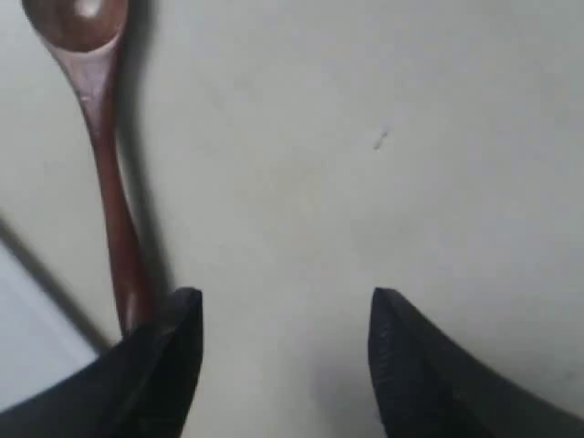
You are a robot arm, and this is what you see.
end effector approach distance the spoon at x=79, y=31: 7 cm
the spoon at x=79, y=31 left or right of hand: left
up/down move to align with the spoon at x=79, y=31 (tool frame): 7 cm up
